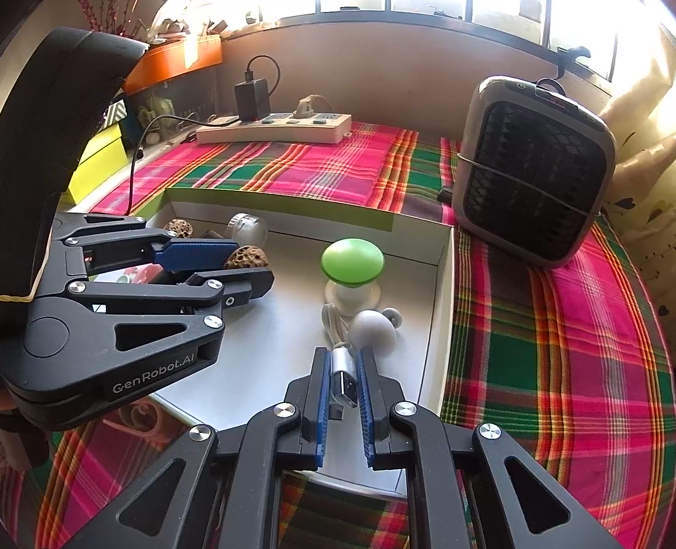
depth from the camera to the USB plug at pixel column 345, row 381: 10.7 centimeters
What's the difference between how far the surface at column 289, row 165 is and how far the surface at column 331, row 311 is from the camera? 14.6 centimeters
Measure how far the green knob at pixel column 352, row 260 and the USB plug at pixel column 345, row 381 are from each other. 6.1 centimeters
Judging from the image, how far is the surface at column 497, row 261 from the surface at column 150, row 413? 24.5 centimeters
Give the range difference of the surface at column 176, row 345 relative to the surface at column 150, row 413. -2.3 centimeters
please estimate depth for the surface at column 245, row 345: 14.3 centimeters
